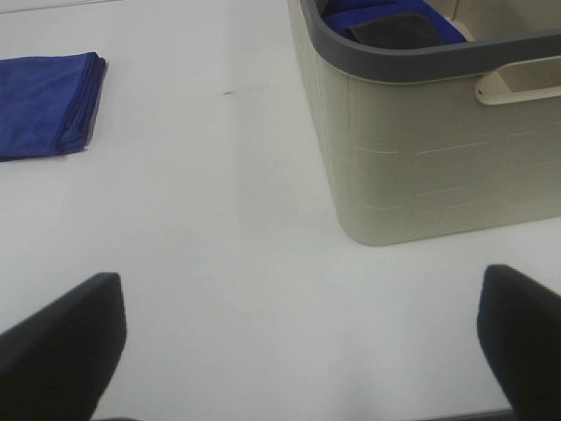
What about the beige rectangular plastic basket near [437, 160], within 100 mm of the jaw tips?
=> No.
